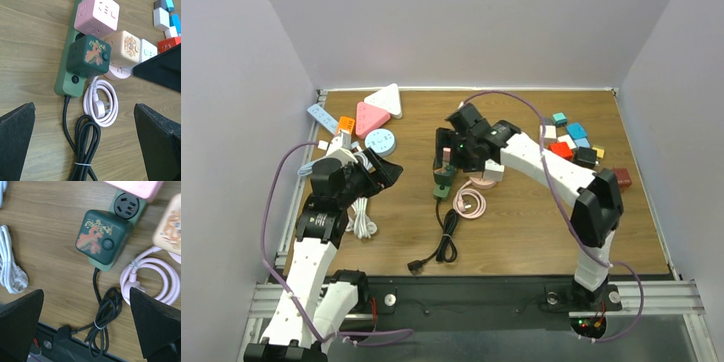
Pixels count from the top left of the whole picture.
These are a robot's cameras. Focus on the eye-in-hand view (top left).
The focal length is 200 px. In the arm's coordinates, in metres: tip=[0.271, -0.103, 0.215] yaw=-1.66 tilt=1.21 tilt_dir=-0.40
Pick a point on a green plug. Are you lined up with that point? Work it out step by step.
Green plug: at (90, 54)
Spot straight below the gripper: (5, 118)
Offset right in the picture ≈ 0.095 m
Offset up in the picture ≈ 0.100 m
Picture right, in the arm's axes = (cos(yaw), sin(yaw)) = (cos(-1.66), sin(-1.66)) = (-0.089, -0.996)
Picture up, in the arm's axes = (-sin(yaw), cos(yaw)) = (0.996, -0.089)
Move = offset right × picture right + offset up × picture up = 0.095 × (-0.089, -0.996) + 0.100 × (0.996, -0.089) = (0.091, -0.104) m
New position = tip + move = (0.271, -0.103) + (0.091, -0.104) = (0.362, -0.207) m
Distance to move = √(0.091² + (-0.104)²) = 0.138 m
Lined up (within 0.02 m)? 0.138 ≥ 0.02, so no
